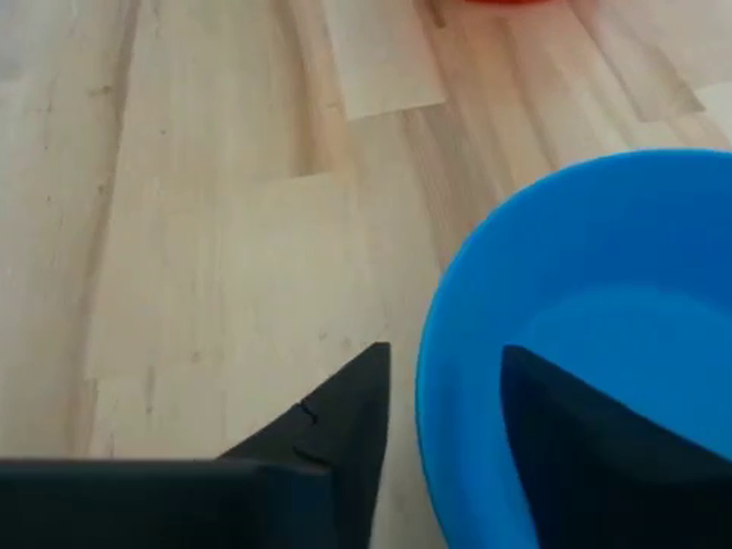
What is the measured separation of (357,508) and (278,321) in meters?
0.092

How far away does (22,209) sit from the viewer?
0.652ft

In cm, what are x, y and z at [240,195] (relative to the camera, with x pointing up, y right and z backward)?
(2.9, -4.6, -18.8)

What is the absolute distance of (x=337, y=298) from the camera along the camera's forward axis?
0.159 m

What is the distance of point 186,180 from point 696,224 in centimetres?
17.1

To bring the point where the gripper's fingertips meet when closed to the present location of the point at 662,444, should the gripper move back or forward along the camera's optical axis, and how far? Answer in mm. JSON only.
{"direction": "back", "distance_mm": 47}

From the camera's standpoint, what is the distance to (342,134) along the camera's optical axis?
198 mm

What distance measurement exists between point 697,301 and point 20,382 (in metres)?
0.200

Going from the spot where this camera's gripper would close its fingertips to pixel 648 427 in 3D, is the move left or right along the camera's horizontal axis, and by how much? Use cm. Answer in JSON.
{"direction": "right", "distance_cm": 1.9}

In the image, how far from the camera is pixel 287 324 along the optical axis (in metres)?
0.157

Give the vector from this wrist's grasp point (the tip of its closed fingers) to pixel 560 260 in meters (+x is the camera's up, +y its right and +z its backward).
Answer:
(0.023, 0.029, -0.014)

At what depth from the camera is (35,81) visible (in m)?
0.242

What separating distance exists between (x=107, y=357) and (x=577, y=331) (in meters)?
0.141

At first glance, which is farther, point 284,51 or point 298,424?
point 284,51

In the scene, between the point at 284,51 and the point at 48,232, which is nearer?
the point at 48,232

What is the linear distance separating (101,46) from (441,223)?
0.197 meters

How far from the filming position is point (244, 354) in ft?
0.504

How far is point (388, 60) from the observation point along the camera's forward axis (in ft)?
0.720

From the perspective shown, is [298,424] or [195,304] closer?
[298,424]

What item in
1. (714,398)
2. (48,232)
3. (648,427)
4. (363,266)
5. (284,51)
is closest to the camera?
(648,427)

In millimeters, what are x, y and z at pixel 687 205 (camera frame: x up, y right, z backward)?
(17, 78, -114)

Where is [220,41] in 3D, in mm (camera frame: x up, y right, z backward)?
(110, -69, -242)

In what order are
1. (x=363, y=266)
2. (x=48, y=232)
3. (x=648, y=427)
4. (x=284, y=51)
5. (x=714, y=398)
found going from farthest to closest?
(x=284, y=51), (x=48, y=232), (x=363, y=266), (x=714, y=398), (x=648, y=427)

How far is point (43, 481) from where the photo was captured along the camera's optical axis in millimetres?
36

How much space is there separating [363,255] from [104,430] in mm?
92

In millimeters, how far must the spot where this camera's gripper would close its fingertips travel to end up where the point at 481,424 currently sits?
18

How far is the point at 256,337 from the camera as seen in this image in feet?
0.513
